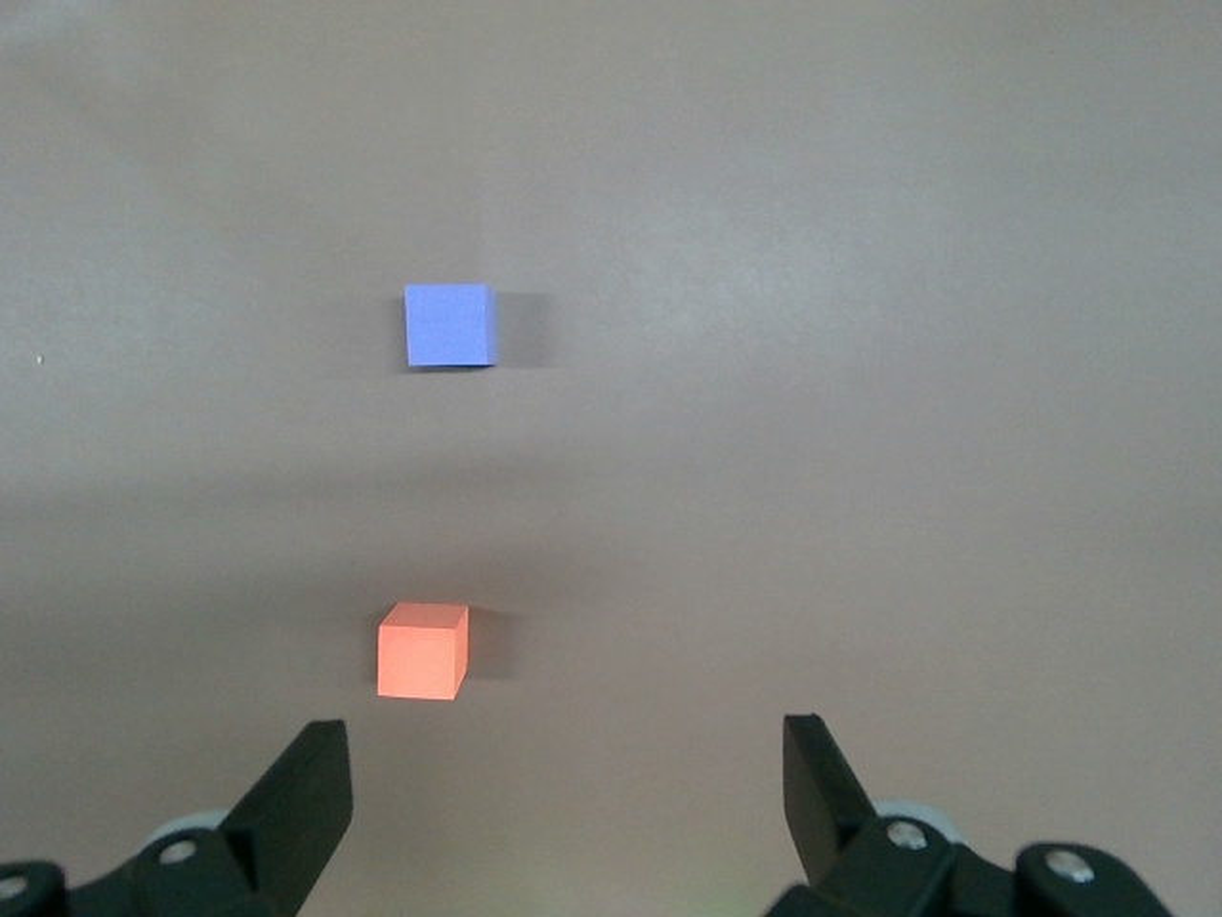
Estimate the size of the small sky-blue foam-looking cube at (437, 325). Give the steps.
True size ≈ 6.5 cm
Endpoints: (407, 325), (495, 325)
Apparent size = 495 − 407 = 88 px
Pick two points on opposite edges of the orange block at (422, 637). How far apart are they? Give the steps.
True size ≈ 7.6 cm
Endpoints: (421, 698), (424, 604)
Apparent size = √((424 − 421)² + (698 − 604)²) = 94 px
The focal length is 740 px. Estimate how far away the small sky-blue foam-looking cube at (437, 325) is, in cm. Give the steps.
Distance from the camera = focal length × true size ÷ apparent size = 740 × 6.5 ÷ 88 = 54.7 cm
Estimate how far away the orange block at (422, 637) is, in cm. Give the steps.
Distance from the camera = focal length × true size ÷ apparent size = 740 × 7.6 ÷ 94 = 59.8 cm
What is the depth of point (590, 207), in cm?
59.6
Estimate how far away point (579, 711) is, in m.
0.659
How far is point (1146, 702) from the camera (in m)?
0.665
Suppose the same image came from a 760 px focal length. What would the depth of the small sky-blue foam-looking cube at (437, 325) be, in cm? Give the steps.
Distance from the camera = focal length × true size ÷ apparent size = 760 × 6.5 ÷ 88 = 56.1 cm
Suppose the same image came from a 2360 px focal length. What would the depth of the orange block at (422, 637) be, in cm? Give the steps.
Distance from the camera = focal length × true size ÷ apparent size = 2360 × 7.6 ÷ 94 = 190.8 cm
